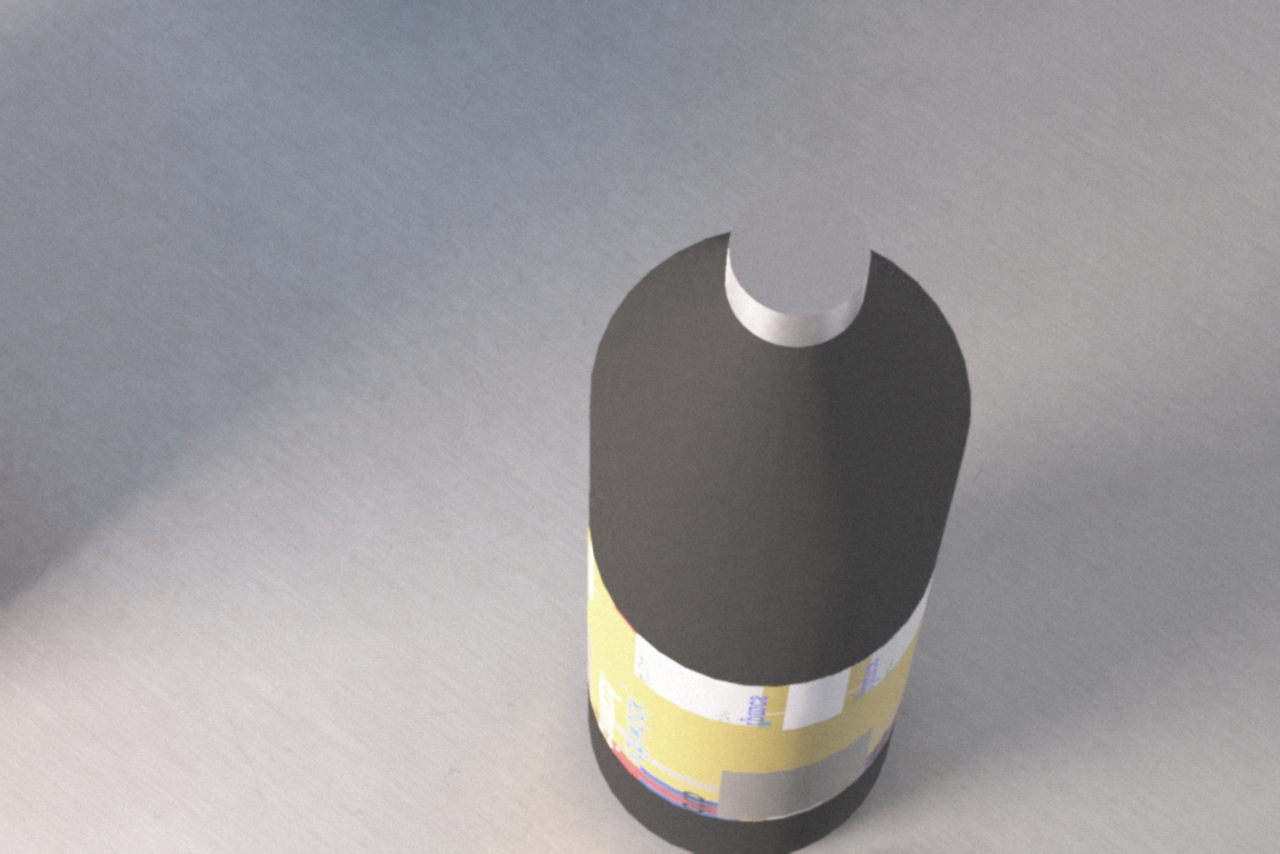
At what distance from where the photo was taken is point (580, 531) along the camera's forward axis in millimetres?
1070

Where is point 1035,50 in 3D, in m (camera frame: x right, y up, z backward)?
(0.124, 0.118, -1.134)

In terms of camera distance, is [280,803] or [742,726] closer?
[742,726]

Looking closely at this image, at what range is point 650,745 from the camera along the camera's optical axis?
37.91 inches

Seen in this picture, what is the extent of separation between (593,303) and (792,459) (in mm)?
310

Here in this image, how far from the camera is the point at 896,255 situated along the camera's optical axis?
1106 mm

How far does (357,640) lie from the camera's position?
1.06m

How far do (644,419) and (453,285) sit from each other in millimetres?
297

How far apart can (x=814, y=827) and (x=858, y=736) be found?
6.9cm

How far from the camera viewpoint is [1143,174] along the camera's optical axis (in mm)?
1118

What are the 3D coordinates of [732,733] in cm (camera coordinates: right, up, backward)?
(2.4, -7.8, -92.4)

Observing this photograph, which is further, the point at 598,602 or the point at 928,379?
the point at 598,602

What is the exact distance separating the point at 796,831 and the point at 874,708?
0.270 ft

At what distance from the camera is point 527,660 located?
105.4 cm

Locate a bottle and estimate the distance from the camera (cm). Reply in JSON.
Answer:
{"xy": [764, 524], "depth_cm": 80.8}

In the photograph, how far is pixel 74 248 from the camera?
1103mm

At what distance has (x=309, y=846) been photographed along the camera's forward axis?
1.03 m

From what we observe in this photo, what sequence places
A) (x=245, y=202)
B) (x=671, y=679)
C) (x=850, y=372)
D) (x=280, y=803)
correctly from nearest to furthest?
(x=850, y=372) < (x=671, y=679) < (x=280, y=803) < (x=245, y=202)
